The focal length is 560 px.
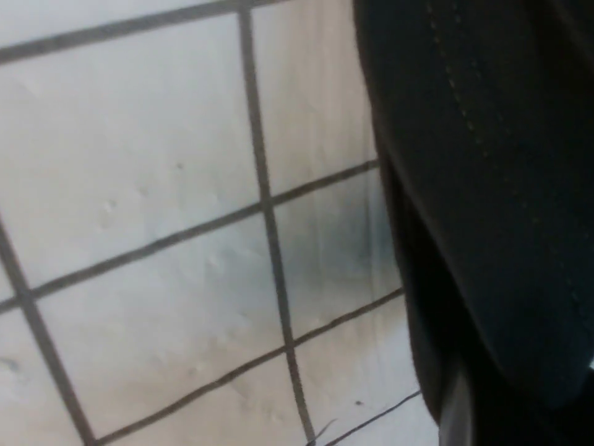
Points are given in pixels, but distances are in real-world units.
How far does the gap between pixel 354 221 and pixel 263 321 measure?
3.1cm

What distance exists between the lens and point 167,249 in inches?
4.23

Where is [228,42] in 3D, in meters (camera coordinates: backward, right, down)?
(-0.097, -0.012, -0.031)

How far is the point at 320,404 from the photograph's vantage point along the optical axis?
0.150 metres

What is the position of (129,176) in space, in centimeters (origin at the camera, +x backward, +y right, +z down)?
(-9.8, -2.9, -0.8)

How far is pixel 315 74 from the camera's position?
0.109 metres

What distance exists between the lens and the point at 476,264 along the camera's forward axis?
93 mm

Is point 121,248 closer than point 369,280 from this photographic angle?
Yes

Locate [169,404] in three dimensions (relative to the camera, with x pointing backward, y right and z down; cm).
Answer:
(-12.3, -2.8, 4.0)

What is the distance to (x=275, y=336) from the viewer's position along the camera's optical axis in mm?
131

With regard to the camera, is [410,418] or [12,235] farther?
[410,418]

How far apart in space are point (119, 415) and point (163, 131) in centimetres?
6.1

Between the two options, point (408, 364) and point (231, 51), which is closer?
point (231, 51)

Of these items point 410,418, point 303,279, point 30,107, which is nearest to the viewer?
point 30,107

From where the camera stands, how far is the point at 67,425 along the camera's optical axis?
0.365 feet

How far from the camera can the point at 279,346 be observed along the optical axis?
0.133 meters

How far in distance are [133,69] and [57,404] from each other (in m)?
0.066

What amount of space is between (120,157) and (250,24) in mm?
32

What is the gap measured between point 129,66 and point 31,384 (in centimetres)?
6.1

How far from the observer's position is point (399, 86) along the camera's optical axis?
100 mm

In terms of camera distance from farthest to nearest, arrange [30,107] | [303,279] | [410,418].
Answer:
[410,418]
[303,279]
[30,107]

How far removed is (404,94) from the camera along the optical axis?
0.100 m

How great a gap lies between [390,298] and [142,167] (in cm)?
7.7
